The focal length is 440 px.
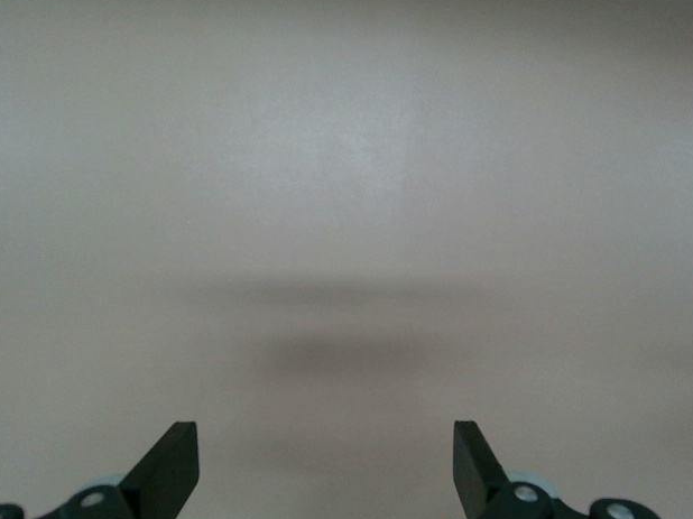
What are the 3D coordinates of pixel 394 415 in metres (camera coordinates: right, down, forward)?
(0.065, 0.213, 0.587)

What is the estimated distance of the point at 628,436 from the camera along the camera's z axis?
588 mm

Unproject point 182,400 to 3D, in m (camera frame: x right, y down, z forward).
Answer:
(-0.223, 0.192, 0.588)

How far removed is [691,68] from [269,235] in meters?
0.566

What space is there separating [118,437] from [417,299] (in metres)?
0.452

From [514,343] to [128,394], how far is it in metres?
0.524

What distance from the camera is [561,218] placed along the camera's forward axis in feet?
1.813

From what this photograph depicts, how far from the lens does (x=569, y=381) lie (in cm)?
57.9

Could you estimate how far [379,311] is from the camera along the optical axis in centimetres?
57.1

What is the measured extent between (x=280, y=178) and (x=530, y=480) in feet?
1.770

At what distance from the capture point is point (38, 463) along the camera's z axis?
1.960 ft

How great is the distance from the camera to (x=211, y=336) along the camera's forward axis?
1.892 ft

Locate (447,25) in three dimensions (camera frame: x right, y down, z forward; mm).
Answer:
(123, -283, 523)

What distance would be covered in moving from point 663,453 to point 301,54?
0.722m

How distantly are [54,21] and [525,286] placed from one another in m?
0.668

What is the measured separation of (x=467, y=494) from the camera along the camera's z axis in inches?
5.09

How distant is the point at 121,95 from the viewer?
540 mm

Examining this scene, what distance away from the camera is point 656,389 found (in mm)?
582
